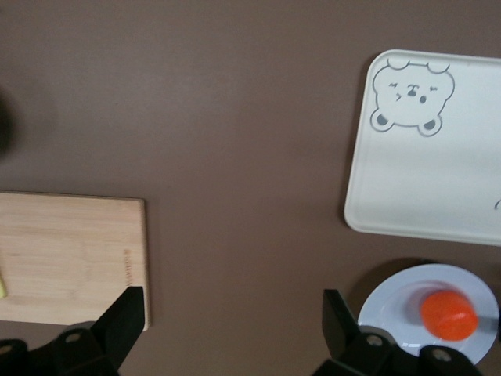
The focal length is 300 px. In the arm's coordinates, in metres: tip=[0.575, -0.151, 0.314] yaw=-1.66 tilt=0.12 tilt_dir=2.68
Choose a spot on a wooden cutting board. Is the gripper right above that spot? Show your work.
Wooden cutting board: pixel (73, 251)
Spot straight below the gripper: (255, 190)
Gap right in the image ≈ -0.304 m
Gap up in the image ≈ -0.096 m
Image right, in the arm's axes = (cos(yaw), sin(yaw)) = (cos(-1.66), sin(-1.66)) = (-0.089, -0.996)
Image up, in the arm's axes = (-sin(yaw), cos(yaw)) = (0.996, -0.089)
Move = gap right × image right + gap up × image up = -0.304 × (-0.089, -0.996) + (-0.096) × (0.996, -0.089) = (-0.069, 0.311) m
Target = tip + move = (0.575, -0.151) + (-0.069, 0.311) = (0.506, 0.160) m
Length of the move = √((-0.069)² + 0.311²) = 0.319 m
Lined up (within 0.02 m)? 0.319 ≥ 0.02, so no
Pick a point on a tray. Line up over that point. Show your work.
Tray: pixel (425, 178)
Spot straight below the gripper: (255, 190)
Gap right in the image ≈ 0.260 m
Gap up in the image ≈ 0.017 m
Image right, in the arm's axes = (cos(yaw), sin(yaw)) = (cos(-1.66), sin(-1.66)) = (-0.089, -0.996)
Image up, in the arm's axes = (-sin(yaw), cos(yaw)) = (0.996, -0.089)
Move = gap right × image right + gap up × image up = 0.260 × (-0.089, -0.996) + 0.017 × (0.996, -0.089) = (-0.006, -0.260) m
Target = tip + move = (0.575, -0.151) + (-0.006, -0.260) = (0.569, -0.411) m
Length of the move = √((-0.006)² + (-0.260)²) = 0.260 m
Lined up already (within 0.02 m)? 0.260 ≥ 0.02, so no
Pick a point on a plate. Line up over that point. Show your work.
Plate: pixel (390, 309)
Spot straight below the gripper: (255, 190)
Gap right in the image ≈ 0.222 m
Gap up in the image ≈ -0.204 m
Image right, in the arm's axes = (cos(yaw), sin(yaw)) = (cos(-1.66), sin(-1.66)) = (-0.089, -0.996)
Image up, in the arm's axes = (-sin(yaw), cos(yaw)) = (0.996, -0.089)
Move = gap right × image right + gap up × image up = 0.222 × (-0.089, -0.996) + (-0.204) × (0.996, -0.089) = (-0.223, -0.203) m
Target = tip + move = (0.575, -0.151) + (-0.223, -0.203) = (0.352, -0.354) m
Length of the move = √((-0.223)² + (-0.203)²) = 0.302 m
Lined up already (within 0.02 m)? 0.302 ≥ 0.02, so no
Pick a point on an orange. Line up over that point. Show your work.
Orange: pixel (449, 317)
Spot straight below the gripper: (255, 190)
Gap right in the image ≈ 0.289 m
Gap up in the image ≈ -0.185 m
Image right, in the arm's axes = (cos(yaw), sin(yaw)) = (cos(-1.66), sin(-1.66)) = (-0.089, -0.996)
Image up, in the arm's axes = (-sin(yaw), cos(yaw)) = (0.996, -0.089)
Move = gap right × image right + gap up × image up = 0.289 × (-0.089, -0.996) + (-0.185) × (0.996, -0.089) = (-0.210, -0.271) m
Target = tip + move = (0.575, -0.151) + (-0.210, -0.271) = (0.365, -0.422) m
Length of the move = √((-0.210)² + (-0.271)²) = 0.343 m
Lined up already (within 0.02 m)? 0.343 ≥ 0.02, so no
